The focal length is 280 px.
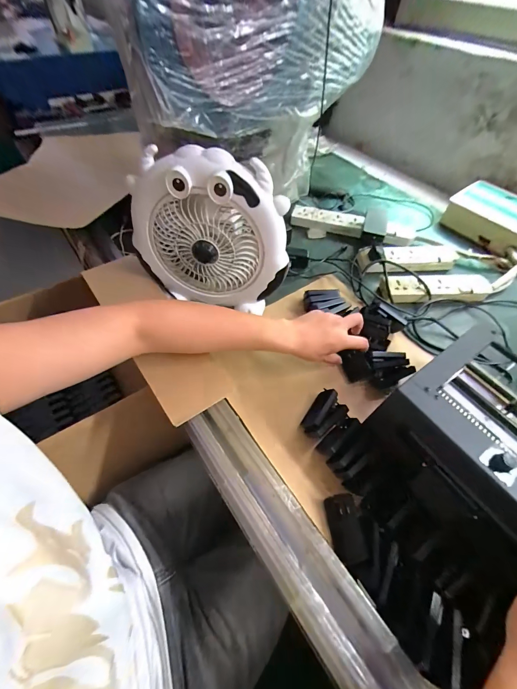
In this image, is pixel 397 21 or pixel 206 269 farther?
pixel 397 21

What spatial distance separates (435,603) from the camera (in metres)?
0.30

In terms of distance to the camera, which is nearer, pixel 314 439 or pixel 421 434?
pixel 421 434

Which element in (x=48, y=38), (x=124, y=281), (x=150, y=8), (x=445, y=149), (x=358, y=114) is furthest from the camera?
(x=48, y=38)

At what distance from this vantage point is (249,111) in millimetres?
457

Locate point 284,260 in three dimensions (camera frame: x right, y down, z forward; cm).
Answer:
(4.3, -13.9, 47.0)

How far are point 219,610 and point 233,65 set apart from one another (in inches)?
30.78

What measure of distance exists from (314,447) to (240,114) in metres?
0.53

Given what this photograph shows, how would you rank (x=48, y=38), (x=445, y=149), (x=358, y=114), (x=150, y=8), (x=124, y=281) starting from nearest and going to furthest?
(x=150, y=8)
(x=124, y=281)
(x=445, y=149)
(x=358, y=114)
(x=48, y=38)

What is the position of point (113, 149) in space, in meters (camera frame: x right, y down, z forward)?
(-0.459, -0.614, 0.894)

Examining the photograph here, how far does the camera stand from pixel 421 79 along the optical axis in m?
0.83

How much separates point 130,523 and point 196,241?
472 millimetres

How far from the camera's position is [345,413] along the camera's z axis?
43.2cm

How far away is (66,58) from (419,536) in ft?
7.30

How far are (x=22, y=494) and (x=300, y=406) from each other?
0.35 metres

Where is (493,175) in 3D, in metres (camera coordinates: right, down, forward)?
(0.661, -0.476, 0.798)

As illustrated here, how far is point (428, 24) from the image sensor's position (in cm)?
77.1

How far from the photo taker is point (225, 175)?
0.37 metres

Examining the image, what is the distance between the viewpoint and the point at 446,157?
0.82 meters

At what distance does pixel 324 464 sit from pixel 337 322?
0.705ft

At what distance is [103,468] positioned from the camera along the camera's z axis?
54.1 cm

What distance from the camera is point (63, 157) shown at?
96.1cm

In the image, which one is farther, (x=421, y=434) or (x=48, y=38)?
(x=48, y=38)
